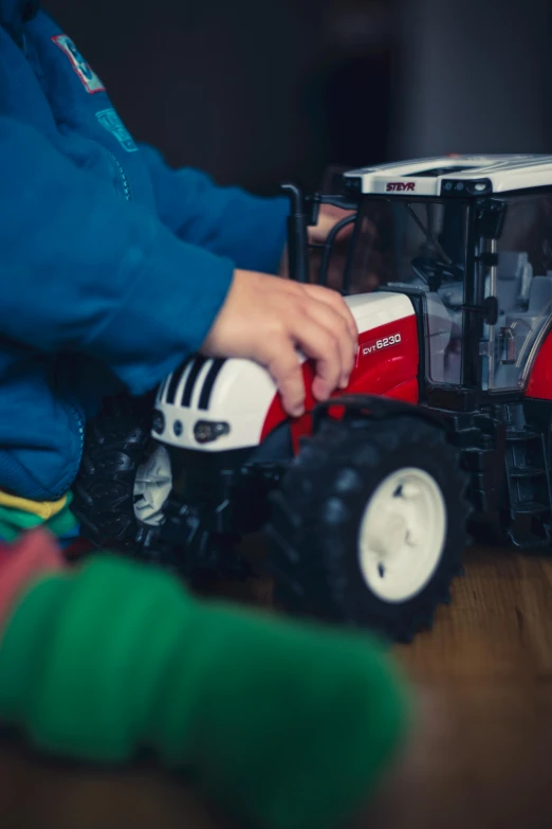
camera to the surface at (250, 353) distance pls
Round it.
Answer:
64 centimetres.
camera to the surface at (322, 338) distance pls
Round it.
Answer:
64 centimetres.
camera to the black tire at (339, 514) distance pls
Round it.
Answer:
59 centimetres.
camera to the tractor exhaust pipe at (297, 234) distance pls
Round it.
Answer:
75 centimetres.
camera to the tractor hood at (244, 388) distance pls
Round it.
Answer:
64 centimetres.
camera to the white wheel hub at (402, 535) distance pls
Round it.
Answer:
63 centimetres.
